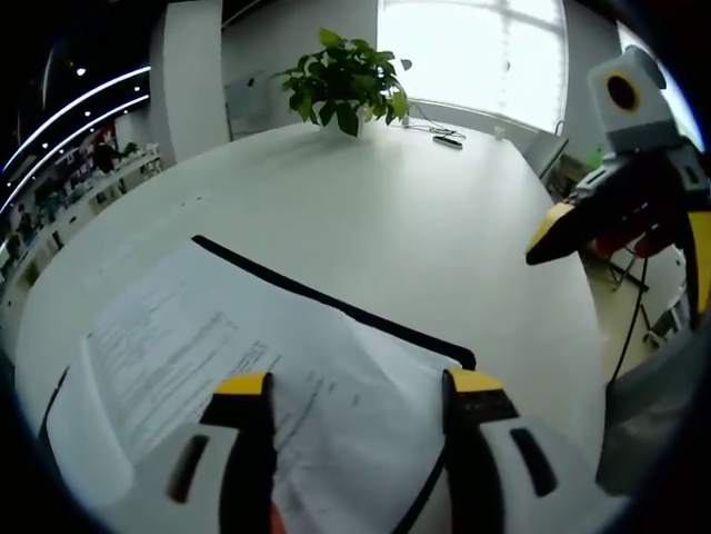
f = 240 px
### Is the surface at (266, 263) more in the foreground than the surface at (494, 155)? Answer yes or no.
Yes.

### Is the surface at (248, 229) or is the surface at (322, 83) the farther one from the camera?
surface at (322, 83)

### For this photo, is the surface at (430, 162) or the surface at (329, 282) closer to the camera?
surface at (329, 282)

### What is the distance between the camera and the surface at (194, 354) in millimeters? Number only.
123

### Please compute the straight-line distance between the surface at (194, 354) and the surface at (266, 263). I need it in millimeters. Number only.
107

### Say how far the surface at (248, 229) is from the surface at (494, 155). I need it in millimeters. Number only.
799

